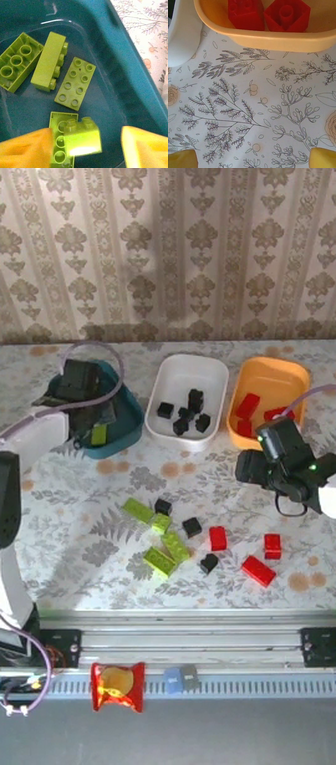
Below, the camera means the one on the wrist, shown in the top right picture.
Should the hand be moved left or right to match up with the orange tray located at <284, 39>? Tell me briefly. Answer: In this image, the orange tray located at <284, 39> sits on the gripper's right.
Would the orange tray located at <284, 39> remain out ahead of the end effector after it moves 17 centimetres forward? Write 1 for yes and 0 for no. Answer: 0
